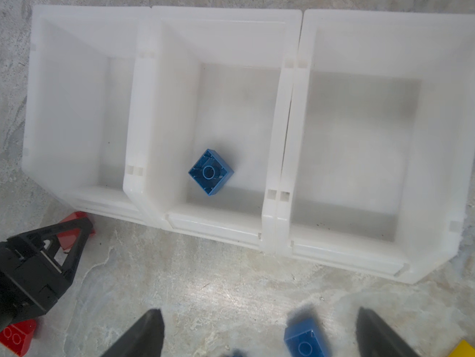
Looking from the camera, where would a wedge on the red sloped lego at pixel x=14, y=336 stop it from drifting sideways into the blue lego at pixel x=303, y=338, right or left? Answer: Right.
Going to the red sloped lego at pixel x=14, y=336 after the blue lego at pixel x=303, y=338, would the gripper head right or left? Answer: Left.
